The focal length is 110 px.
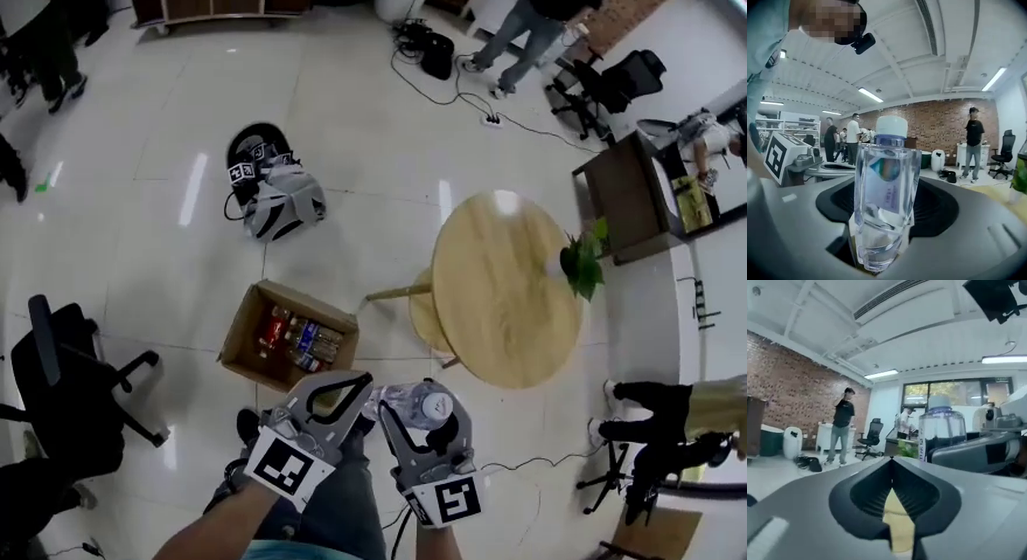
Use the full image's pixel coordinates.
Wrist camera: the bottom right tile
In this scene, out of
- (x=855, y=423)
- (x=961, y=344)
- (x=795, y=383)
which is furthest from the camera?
(x=855, y=423)

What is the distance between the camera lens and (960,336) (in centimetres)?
156.4

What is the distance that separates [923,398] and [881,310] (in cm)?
284.9

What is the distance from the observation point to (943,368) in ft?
9.009

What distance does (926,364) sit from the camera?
112.84 inches

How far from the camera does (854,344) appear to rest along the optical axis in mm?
2138

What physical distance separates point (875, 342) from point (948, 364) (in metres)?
2.154

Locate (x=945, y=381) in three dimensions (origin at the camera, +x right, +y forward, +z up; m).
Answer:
(1.912, 3.101, 1.232)

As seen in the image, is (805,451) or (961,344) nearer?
(961,344)

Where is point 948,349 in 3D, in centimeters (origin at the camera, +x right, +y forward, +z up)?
(146.6, 202.8, 167.6)

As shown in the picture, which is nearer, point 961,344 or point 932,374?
point 961,344

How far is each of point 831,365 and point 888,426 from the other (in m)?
2.802

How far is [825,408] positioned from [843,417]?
46.43 inches

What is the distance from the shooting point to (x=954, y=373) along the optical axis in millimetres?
2718

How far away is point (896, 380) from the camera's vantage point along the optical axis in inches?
154.80

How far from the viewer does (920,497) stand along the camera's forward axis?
0.256 feet

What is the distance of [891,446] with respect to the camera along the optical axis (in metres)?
2.425
